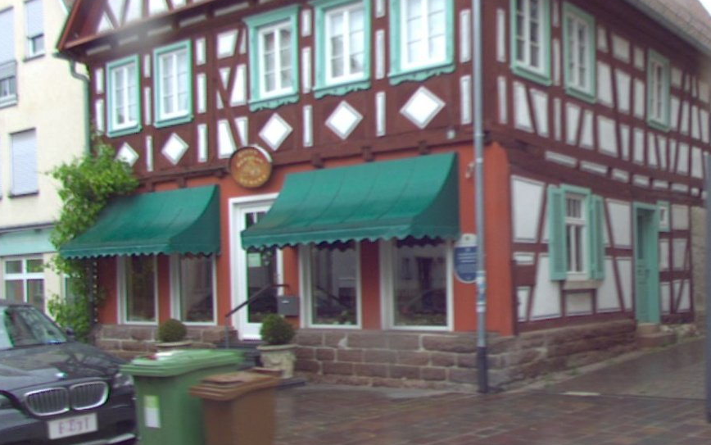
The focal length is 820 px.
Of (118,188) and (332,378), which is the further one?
(118,188)

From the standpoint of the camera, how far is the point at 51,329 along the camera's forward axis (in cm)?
897

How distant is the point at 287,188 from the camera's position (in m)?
12.7

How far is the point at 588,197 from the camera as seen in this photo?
12.5m

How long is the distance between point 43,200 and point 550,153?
1242 centimetres

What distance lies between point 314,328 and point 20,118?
10950mm

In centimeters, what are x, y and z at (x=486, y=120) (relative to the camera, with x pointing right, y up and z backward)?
(169, 127, -1049)

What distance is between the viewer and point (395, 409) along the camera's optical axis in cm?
1123

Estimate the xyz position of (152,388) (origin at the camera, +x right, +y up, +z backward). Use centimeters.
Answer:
(-134, -108, -563)

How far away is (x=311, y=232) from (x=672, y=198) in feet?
26.0

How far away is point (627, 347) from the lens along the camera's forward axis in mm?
13133

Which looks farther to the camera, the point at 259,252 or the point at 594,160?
the point at 259,252

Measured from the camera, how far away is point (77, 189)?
16.2 m

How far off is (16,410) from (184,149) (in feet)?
26.9

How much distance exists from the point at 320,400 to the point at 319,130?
389cm

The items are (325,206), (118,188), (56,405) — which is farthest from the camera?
(118,188)

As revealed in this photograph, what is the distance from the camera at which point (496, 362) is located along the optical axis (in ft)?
33.3

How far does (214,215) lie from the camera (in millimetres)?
14074

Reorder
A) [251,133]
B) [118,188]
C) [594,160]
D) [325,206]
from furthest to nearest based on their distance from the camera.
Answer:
[118,188] → [251,133] → [594,160] → [325,206]

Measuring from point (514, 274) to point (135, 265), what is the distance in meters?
9.04

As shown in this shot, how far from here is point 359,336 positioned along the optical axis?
11.7m

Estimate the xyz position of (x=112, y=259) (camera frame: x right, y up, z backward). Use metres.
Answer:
(-4.52, -0.71, -16.24)

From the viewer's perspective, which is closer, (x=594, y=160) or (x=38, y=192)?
(x=594, y=160)
